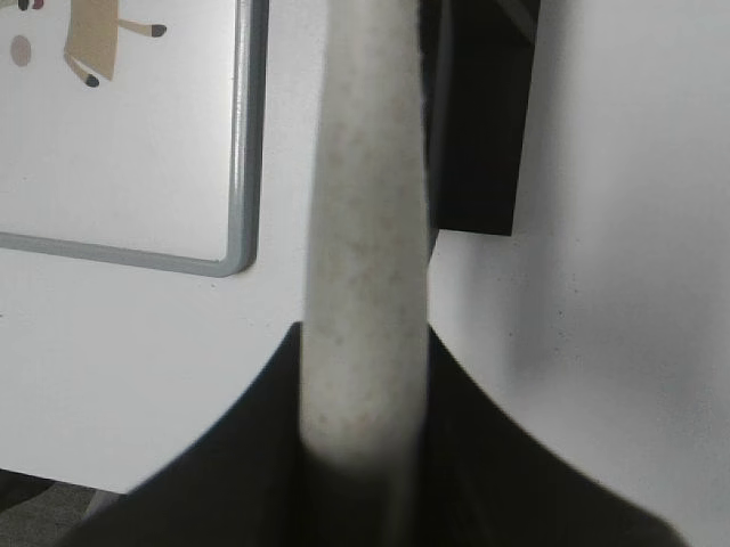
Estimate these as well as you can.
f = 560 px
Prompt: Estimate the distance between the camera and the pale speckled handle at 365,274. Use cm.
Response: 7.6 cm

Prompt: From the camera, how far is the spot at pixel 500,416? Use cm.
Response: 8.3 cm

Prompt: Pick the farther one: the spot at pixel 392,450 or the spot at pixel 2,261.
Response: the spot at pixel 2,261

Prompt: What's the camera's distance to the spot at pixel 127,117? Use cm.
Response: 24.5 cm

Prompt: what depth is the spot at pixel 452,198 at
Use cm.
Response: 23.0 cm

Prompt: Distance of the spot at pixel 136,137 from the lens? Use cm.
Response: 24.6 cm

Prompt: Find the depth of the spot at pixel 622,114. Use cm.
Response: 21.5 cm

